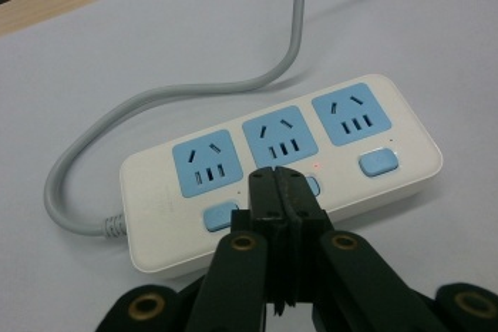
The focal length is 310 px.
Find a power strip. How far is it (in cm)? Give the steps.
Location: (346, 134)
Edges: (127, 224), (419, 124)
Apparent span = √((419 − 127)² + (224 − 124)²) = 309 px
Real span ≈ 16.3 cm
Distance = focal length × real span / apparent span = 310 × 16.3 / 309 = 16.4 cm
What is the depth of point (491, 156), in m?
0.18
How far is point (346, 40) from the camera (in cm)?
23.7
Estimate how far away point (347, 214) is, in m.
0.16
